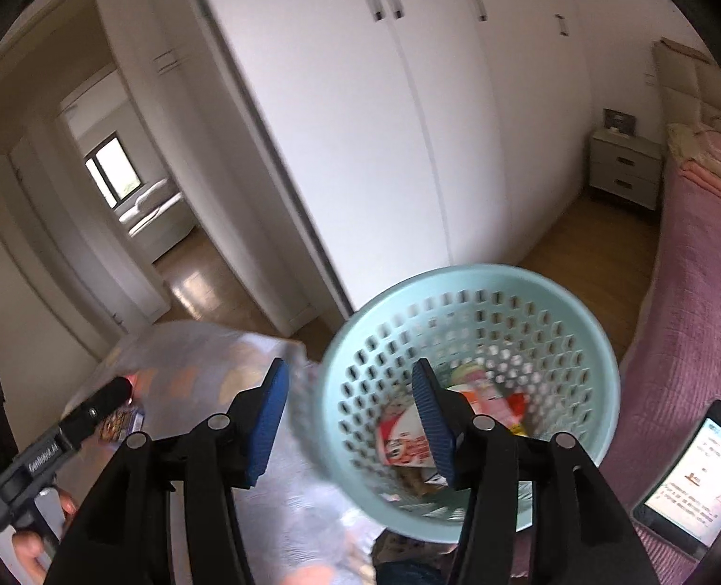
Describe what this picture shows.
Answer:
A gripper with two dark blue fingertips is in front of a pale blue perforated basket holding colorful packages, in a bedroom with white wardrobes and a pink-covered bed.
How far is point column 545, row 382 from the pale blue perforated basket seen at column 353, row 368?
Answer:
approx. 228 millimeters
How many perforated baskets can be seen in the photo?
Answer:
There is one perforated basket.
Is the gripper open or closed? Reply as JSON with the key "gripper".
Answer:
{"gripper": "open"}
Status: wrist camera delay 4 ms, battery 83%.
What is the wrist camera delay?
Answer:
The wrist camera delay is 4 ms.
Report the depth value at point column 329, row 135.
Answer:
approx. 480 millimeters
